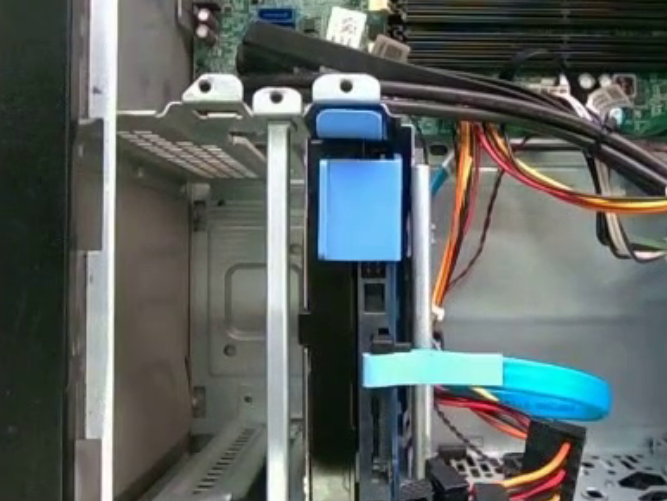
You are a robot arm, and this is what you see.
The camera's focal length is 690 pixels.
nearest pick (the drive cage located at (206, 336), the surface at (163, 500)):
the surface at (163, 500)
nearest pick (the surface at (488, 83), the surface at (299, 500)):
the surface at (299, 500)
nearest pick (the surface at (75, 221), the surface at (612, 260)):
the surface at (75, 221)
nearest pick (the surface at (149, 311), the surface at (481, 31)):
the surface at (149, 311)
